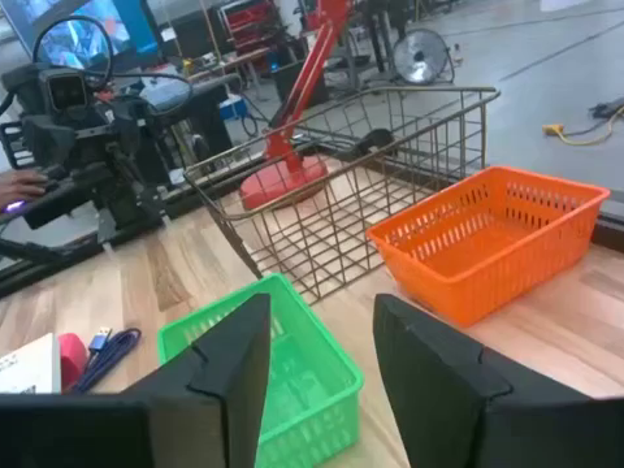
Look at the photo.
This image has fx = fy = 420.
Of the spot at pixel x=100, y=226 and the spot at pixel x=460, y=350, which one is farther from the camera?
Probably the spot at pixel x=100, y=226.

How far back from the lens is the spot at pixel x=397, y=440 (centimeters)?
Maybe 24.7 cm.

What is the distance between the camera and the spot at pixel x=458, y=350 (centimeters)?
The spot at pixel x=458, y=350 sits about 7.6 cm away.

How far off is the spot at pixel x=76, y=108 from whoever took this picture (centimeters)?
About 53.4 cm from the camera.

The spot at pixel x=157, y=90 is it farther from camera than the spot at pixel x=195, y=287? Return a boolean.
true

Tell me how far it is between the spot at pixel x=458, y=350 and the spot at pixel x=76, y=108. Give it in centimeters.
roughly 59.6 cm

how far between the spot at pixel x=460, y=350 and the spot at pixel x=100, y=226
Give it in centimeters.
Best guess: 72.5 cm.

